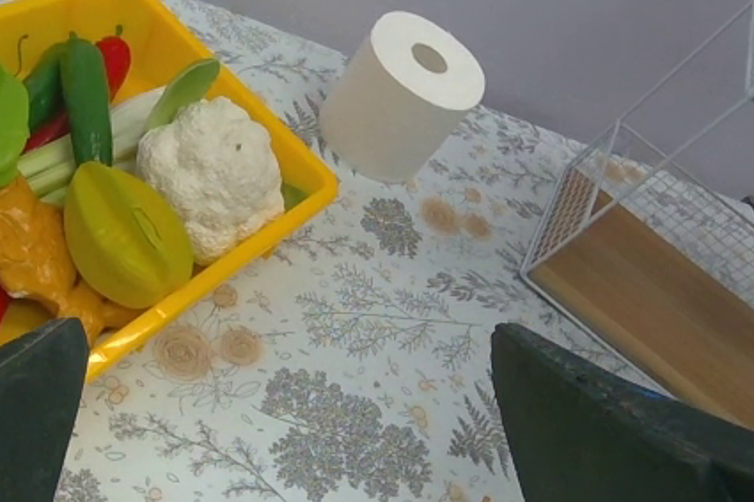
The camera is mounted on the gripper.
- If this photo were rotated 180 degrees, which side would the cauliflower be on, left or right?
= right
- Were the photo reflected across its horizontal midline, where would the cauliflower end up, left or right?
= left
